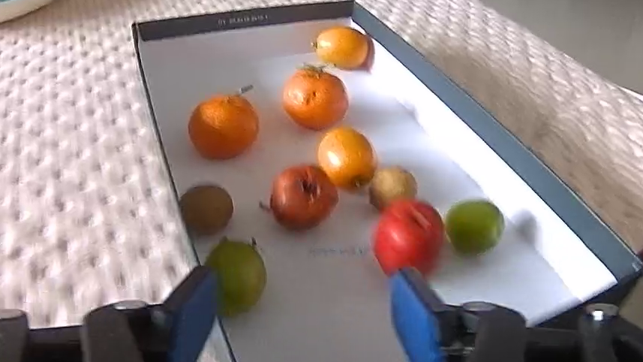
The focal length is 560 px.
To set a cup at the far left of the pair in the image, next to which object should it go, the bright red apple located at x=408, y=236 or the dull red apple located at x=302, y=195?
the dull red apple
Approaching the brown kiwi located at x=207, y=209 to sweep it apart from the green fruit located at x=473, y=225: come at it from the right or left, in camera terms?
right
Sweeping across the image from its right edge, which of the bright red apple located at x=408, y=236 or the dull red apple located at x=302, y=195 would the gripper draw level with first?
the bright red apple
Suppose a robot drags the green fruit located at x=473, y=225 a little to the left. Relative to the image, is that away from the centre or toward the centre?
toward the centre
